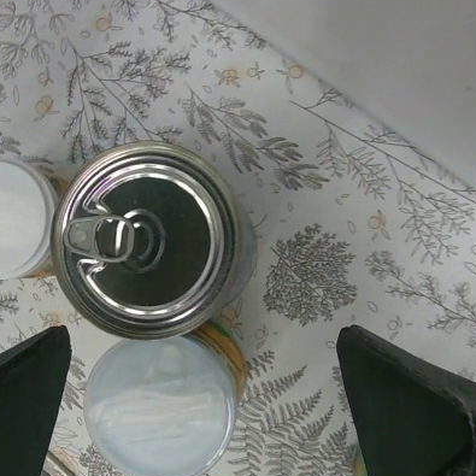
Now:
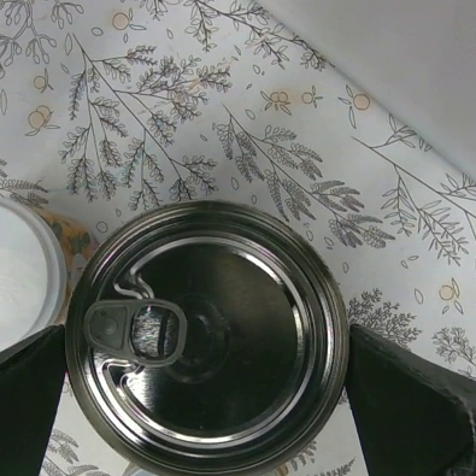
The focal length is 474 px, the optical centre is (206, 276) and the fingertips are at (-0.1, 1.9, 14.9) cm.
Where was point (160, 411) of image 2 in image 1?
[119, 294]
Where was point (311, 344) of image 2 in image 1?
[220, 240]
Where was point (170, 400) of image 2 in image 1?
[125, 286]
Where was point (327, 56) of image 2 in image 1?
[265, 37]
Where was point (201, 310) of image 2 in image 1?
[144, 221]
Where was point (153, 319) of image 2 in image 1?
[111, 228]
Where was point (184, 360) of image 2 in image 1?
[134, 257]
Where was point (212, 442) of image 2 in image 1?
[157, 314]
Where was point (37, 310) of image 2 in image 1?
[39, 238]
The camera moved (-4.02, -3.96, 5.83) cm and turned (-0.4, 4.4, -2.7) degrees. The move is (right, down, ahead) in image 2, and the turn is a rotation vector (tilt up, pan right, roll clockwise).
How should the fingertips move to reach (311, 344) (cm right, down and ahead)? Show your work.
Same point in image 1: (220, 240)
Lens distortion: small
Without the rotation = (220, 240) rotated by (0.4, -4.4, 2.7) degrees = (185, 236)
Parallax in x = 185 − 311 = -126 px
Pixels from centre = 185 − 206 = -21 px
Depth = (focal length × move right − pixels from centre × move ahead) / parallax = (474 × (-4.02) − (-21) × 5.83) / (-126) = (-1905.48 − (-122.43)) / (-126) = -1783.05 / (-126) = 14.2 cm
Right of the camera = (x − centre x) × depth / focal length = (311 − 206) × 14.2 / 474 = 3.1 cm
Down from the camera = (y − centre y) × depth / focal length = (344 − 276) × 14.2 / 474 = 2.0 cm
From the fingertips = (right, down, depth) − fingertips = (3.1, 2.0, 14.2) − (-0.1, 1.9, 14.9) = (3.2, 0.1, -0.7) cm
Between the fingers? maybe
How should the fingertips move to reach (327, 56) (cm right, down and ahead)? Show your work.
Same point in image 1: (265, 37)
Lens distortion: small
Without the rotation = (265, 37) rotated by (0.4, -4.4, 2.7) degrees = (240, 37)
Parallax in x = 240 − 327 = -87 px
Pixels from centre = 240 − 206 = 34 px
Depth = (focal length × move right − pixels from centre × move ahead) / parallax = (474 × (-4.02) − 34 × 5.83) / (-87) = (-1905.48 − 198.22) / (-87) = -2103.7 / (-87) = 24.2 cm
Right of the camera = (x − centre x) × depth / focal length = (327 − 206) × 24.2 / 474 = 6.2 cm
Down from the camera = (y − centre y) × depth / focal length = (56 − 276) × 24.2 / 474 = -11.2 cm
From the fingertips = (right, down, depth) − fingertips = (6.2, -11.2, 24.2) − (-0.1, 1.9, 14.9) = (6.3, -13.1, 9.3) cm
Between the fingers? no
